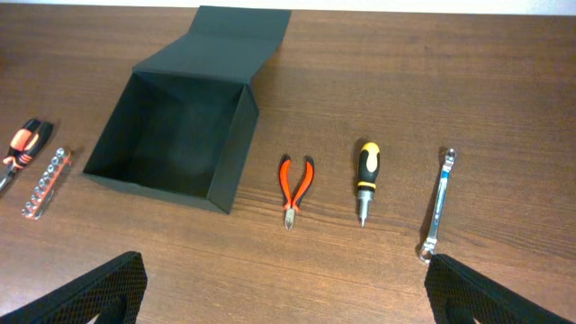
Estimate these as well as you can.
[request] If you measured from the camera, would pixel column 139, row 66 or pixel column 270, row 278 be closer?
[reply] pixel column 270, row 278
[request] If you measured from the camera, would pixel column 441, row 223 or pixel column 444, row 64 be closer?
[reply] pixel column 441, row 223
[request] If you measured from the camera, would pixel column 508, row 68 or pixel column 553, row 174 be closer?
[reply] pixel column 553, row 174
[request] How far apart are pixel column 139, row 66 and pixel column 553, row 174 in real space, point to point? Give it in mm.
[reply] 641 mm
[request] How far does pixel column 285, row 221 lie from the point of view of this shot? Give it in mm.
[reply] 421 mm
[request] What's the 3D distance pixel column 444, row 64 to pixel column 285, row 221? Give it in mm.
[reply] 380 mm
